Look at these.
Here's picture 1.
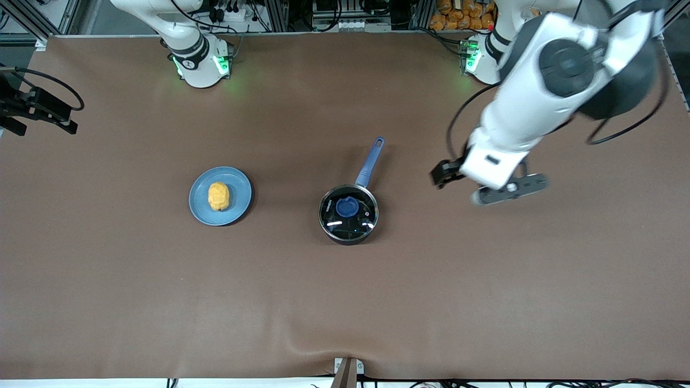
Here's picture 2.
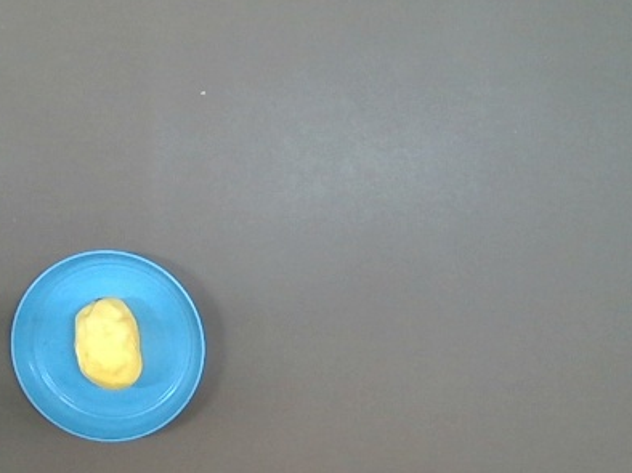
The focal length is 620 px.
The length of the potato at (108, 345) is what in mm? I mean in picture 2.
88
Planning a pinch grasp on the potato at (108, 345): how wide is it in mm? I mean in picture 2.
61
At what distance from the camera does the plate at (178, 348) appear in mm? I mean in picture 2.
634
